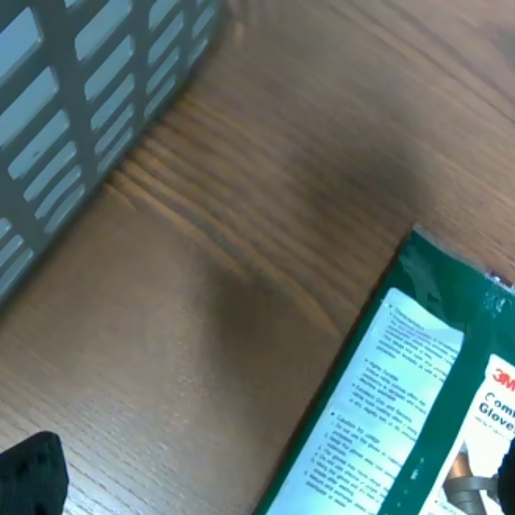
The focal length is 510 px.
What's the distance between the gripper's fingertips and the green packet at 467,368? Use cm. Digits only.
21.6

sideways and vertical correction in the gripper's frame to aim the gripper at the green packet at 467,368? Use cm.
10.5 right / 9.6 down

